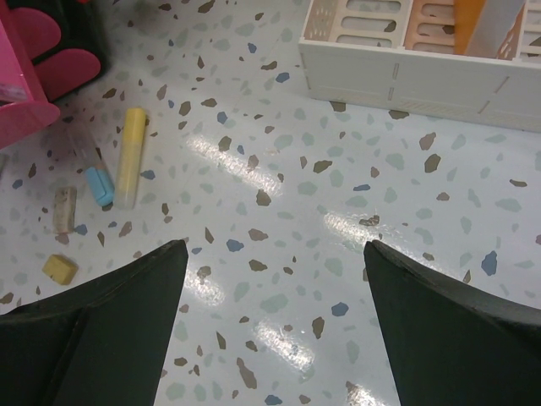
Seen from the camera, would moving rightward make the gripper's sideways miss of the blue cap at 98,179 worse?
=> Yes
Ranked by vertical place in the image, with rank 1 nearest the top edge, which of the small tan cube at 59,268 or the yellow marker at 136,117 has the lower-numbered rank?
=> The yellow marker
